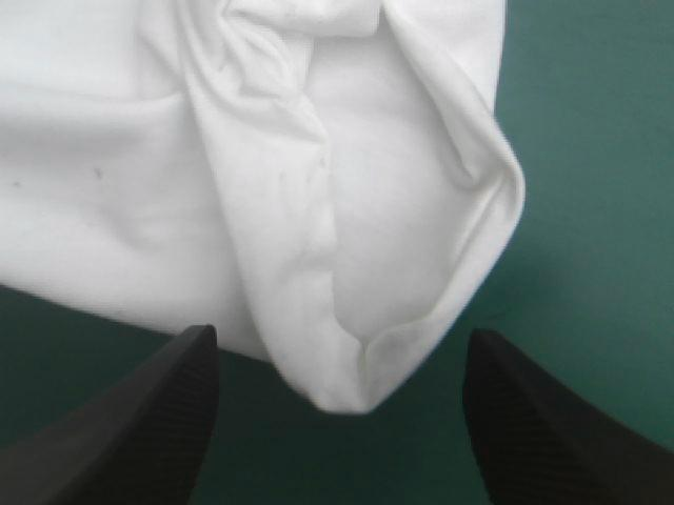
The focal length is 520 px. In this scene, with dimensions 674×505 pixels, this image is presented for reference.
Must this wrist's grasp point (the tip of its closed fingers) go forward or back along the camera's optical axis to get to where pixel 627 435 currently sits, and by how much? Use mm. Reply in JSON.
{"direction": "back", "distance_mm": 44}

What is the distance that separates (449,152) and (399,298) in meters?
0.040

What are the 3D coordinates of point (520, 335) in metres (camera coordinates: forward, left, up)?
(0.143, -0.051, -0.029)

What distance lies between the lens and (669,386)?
14.2cm

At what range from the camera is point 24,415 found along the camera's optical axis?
16.0 cm

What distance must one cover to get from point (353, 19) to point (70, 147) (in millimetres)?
80

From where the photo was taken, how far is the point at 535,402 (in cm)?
8.7

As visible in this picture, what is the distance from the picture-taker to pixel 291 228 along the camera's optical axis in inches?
5.13

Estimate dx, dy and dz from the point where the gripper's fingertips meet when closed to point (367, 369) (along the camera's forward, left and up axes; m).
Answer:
(0.015, -0.007, -0.005)

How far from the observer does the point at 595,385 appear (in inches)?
5.67

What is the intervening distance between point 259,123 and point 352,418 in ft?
0.288

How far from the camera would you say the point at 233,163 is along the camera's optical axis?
0.130m

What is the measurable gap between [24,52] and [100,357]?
0.087 m

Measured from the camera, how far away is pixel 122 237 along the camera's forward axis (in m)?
0.144

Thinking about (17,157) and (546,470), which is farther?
(17,157)

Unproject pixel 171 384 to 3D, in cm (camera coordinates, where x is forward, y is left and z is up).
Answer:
(9.2, 2.9, -2.8)

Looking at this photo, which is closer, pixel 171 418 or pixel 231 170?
pixel 171 418

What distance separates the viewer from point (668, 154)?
133 millimetres

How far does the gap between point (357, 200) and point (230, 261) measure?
0.127ft

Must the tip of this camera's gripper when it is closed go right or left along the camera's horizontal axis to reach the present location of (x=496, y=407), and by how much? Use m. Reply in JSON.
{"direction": "right", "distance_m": 0.030}

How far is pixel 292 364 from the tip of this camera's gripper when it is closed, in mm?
17

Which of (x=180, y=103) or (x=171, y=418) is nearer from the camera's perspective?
(x=171, y=418)

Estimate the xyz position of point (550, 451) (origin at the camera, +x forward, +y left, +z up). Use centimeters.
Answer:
(7.9, -3.2, -3.4)

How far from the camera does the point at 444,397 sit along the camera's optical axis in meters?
0.149

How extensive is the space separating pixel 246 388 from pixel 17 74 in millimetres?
106
